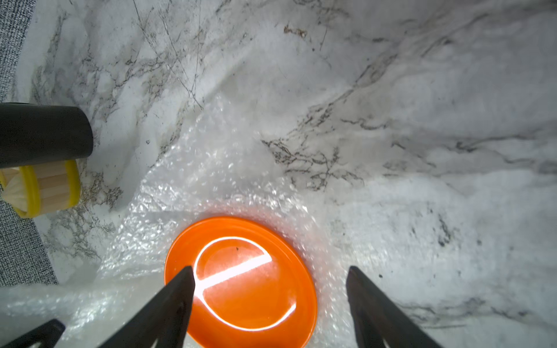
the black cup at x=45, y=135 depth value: 26.6 cm
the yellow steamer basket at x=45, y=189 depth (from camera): 33.2 cm
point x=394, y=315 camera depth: 6.5 cm
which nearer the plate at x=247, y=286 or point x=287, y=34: point x=287, y=34
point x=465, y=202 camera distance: 11.9 cm
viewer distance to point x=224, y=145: 19.6 cm
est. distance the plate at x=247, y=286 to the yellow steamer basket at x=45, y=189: 39.3 cm
